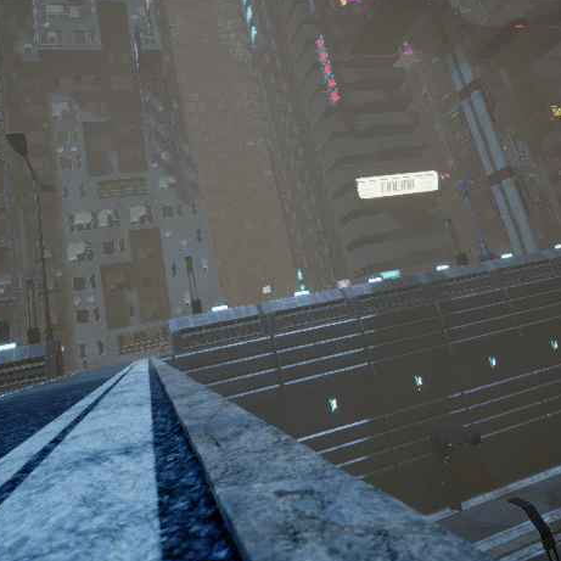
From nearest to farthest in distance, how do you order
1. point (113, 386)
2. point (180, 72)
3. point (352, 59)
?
1. point (113, 386)
2. point (352, 59)
3. point (180, 72)

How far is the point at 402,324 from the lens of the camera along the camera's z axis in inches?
1072

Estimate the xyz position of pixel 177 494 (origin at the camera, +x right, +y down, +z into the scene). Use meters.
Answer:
(-0.28, 0.56, 1.06)

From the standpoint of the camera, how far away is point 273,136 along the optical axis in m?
51.5

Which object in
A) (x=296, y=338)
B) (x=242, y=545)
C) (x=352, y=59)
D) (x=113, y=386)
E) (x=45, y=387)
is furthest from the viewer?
(x=352, y=59)

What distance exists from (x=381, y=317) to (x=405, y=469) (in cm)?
904

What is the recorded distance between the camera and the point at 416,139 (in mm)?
45877

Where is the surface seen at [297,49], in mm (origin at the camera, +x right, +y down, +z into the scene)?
(1969, -28462, 46082)

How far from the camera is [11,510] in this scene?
1061 millimetres

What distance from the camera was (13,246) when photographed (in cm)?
3044

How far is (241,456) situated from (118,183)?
41.1 metres

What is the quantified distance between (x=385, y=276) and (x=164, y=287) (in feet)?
74.9

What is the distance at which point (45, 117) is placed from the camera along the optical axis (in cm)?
3507

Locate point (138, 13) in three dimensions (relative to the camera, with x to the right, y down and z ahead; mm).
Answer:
(-14841, -27791, 36956)

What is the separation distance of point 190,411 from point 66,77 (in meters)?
46.2

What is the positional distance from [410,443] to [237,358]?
11930mm

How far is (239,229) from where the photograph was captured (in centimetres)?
6607

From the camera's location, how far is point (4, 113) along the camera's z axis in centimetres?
3187

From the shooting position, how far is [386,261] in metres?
41.6

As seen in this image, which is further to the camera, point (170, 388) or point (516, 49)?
point (516, 49)

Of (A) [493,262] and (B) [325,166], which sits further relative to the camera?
(B) [325,166]

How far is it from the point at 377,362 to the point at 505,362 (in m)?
9.96

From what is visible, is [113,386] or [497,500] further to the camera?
[497,500]
